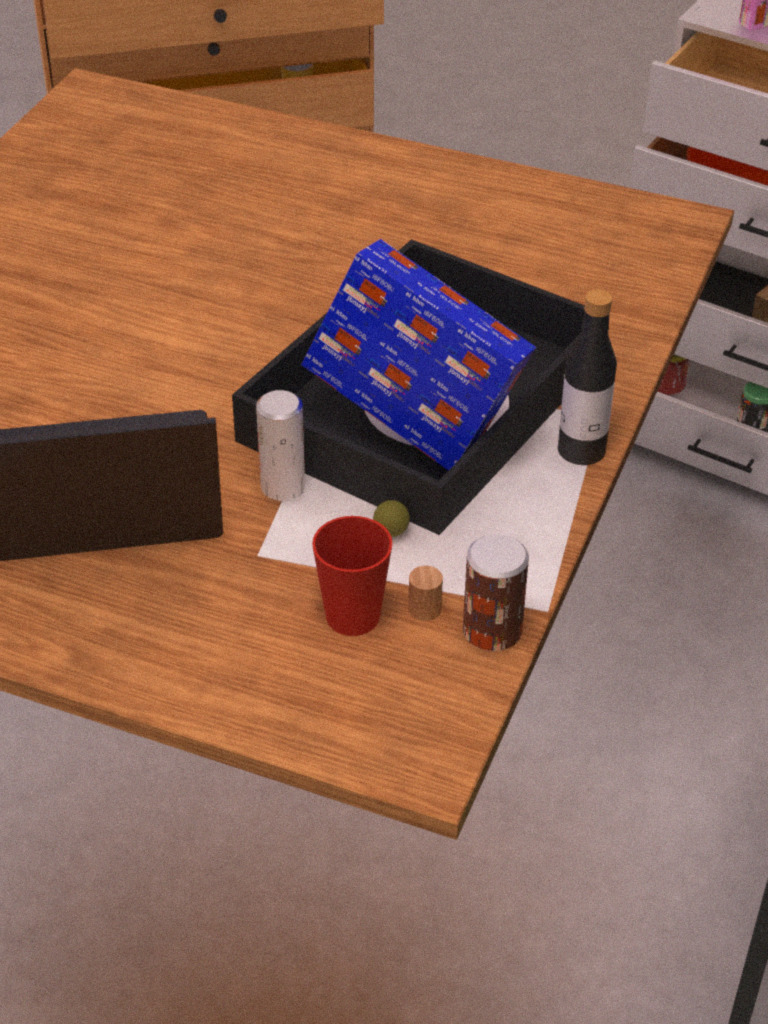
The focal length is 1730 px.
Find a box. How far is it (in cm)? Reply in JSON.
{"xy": [416, 354], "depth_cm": 201.4}
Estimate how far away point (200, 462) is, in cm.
190.2
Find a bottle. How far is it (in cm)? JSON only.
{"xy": [588, 386], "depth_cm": 203.4}
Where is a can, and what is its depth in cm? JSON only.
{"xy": [495, 592], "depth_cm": 182.7}
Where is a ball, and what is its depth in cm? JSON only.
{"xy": [392, 517], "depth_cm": 199.4}
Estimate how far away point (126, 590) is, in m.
1.959
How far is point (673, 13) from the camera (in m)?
4.917
